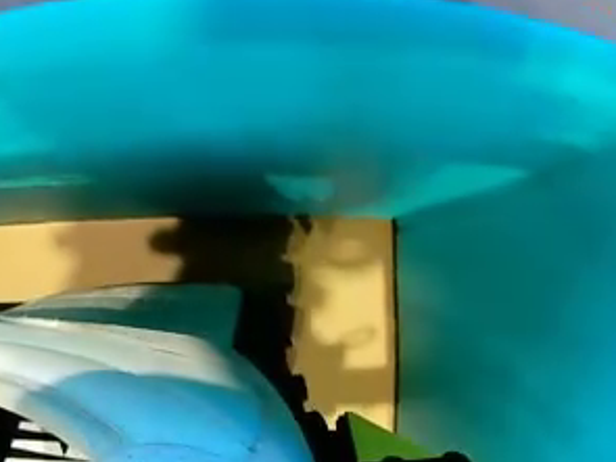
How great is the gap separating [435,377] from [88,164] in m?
0.125

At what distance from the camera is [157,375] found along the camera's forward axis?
7.0cm

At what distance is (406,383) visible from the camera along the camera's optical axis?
169 millimetres

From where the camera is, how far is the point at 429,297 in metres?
0.147

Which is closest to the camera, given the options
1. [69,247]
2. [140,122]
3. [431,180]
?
[140,122]

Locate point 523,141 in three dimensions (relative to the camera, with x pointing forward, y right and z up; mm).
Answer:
(70, 38, 16)

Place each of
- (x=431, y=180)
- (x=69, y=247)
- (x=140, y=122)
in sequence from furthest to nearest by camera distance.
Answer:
1. (x=69, y=247)
2. (x=431, y=180)
3. (x=140, y=122)

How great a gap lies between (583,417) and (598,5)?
27.4 centimetres

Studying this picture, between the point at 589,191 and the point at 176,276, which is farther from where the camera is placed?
the point at 176,276

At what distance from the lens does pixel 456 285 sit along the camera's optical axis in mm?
126

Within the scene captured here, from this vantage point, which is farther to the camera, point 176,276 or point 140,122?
point 176,276

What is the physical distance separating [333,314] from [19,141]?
0.443 feet

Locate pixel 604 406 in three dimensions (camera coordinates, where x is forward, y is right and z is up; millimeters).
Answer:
(61, 53, -31)

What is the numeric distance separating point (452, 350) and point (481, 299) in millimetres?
25

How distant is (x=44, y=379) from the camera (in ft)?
0.210

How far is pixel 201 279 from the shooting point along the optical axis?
17.0 centimetres

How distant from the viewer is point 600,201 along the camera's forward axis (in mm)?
65

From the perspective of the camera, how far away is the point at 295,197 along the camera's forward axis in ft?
0.442

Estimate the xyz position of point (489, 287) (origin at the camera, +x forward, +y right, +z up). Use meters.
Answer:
(0.107, 0.047, -0.014)

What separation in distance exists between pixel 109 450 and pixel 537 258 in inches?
3.49

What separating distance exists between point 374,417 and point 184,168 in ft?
0.444

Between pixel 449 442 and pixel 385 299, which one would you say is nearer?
pixel 449 442

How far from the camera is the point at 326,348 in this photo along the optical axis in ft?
0.574
